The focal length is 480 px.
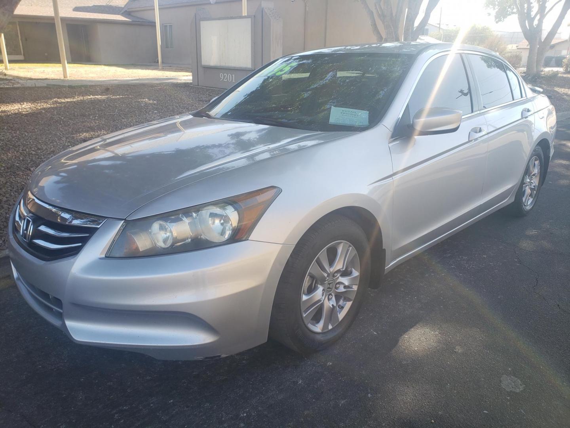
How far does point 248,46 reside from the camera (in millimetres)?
13430

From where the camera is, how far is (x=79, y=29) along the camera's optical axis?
28.4m

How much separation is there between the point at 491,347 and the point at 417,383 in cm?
62

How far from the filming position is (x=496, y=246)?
4387 mm

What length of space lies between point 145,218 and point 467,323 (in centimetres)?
218

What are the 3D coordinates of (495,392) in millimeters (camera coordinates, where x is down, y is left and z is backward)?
(928, -1099, -2484)

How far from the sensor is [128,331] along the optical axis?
2184 mm

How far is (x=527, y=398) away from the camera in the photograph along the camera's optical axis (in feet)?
7.98

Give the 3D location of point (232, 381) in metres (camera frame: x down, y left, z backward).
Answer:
(0.90, 0.28, -2.58)

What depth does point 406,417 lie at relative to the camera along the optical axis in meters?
2.32

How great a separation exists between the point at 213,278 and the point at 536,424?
1.68 meters

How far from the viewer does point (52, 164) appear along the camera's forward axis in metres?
3.02

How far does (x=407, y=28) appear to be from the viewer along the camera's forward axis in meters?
13.5

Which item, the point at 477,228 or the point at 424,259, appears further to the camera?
the point at 477,228

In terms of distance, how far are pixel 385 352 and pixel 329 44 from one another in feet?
70.1

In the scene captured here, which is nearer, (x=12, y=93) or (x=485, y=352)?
(x=485, y=352)

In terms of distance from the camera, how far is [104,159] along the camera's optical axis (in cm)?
285

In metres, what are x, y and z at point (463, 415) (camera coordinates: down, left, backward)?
(0.98, -0.87, -2.33)

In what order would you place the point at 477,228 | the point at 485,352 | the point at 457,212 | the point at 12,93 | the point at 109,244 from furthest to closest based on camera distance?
the point at 12,93 > the point at 477,228 > the point at 457,212 > the point at 485,352 > the point at 109,244

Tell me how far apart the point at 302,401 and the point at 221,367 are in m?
0.53

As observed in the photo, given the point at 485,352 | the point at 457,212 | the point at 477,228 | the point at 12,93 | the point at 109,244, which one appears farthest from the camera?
the point at 12,93

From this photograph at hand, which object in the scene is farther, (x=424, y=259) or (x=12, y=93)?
(x=12, y=93)

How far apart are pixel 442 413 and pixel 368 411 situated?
0.36m
